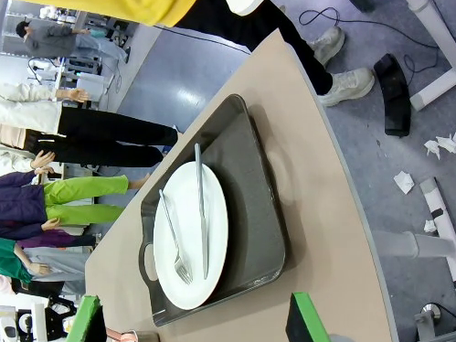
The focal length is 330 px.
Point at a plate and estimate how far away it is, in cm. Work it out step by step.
Pixel: (181, 197)
Edges: (190, 162), (190, 309)
Size in pixels = 309 - 162 = 147 px
Actual size ≈ 26.0 cm
Depth = focal length * actual size / size in pixels = 330 * 26.0 / 147 = 58.4 cm
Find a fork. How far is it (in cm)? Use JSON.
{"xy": [181, 270], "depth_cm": 59.8}
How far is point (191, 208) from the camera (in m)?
0.590
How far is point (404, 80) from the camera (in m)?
1.067
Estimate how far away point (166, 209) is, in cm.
65.2
